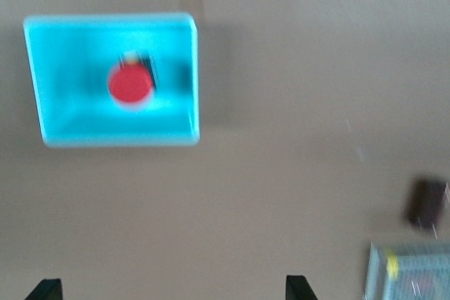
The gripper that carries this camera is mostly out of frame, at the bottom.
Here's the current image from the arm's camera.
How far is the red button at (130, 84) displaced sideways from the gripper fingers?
left 49 millimeters
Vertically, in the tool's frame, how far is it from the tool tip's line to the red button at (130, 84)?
up 98 millimeters
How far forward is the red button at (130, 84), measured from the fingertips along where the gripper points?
165 millimeters
